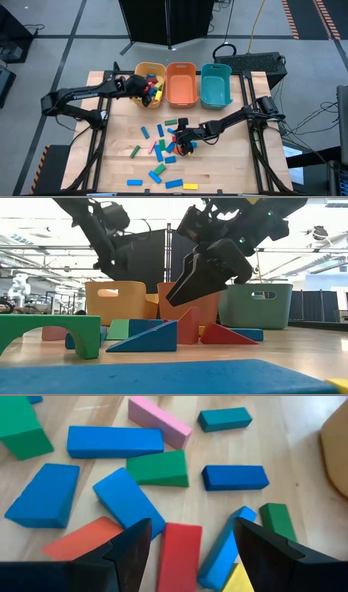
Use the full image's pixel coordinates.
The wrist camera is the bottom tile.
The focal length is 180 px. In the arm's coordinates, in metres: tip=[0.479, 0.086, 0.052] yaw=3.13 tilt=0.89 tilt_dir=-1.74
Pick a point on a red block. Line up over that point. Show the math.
Red block: at (179, 555)
Where the gripper would land: (182, 536)
Error right in the image ≈ -0.001 m
Error up in the image ≈ -0.012 m
Image right, in the arm's axes = (cos(yaw), sin(yaw)) = (cos(3.13), sin(3.13)) = (-1.000, 0.012)
Image up, in the arm's axes = (-sin(yaw), cos(yaw)) = (-0.012, -1.000)
Move = error right × image right + error up × image up = -0.001 × (-1.000, 0.012) + (-0.012) × (-0.012, -1.000) = (0.001, 0.012) m
Target = tip + move = (0.479, 0.086) + (0.001, 0.012) = (0.480, 0.098) m
Length of the move = √(0.001² + 0.012²) = 0.012 m
Already lined up (within 0.02 m)? 0.012 < 0.02, so yes
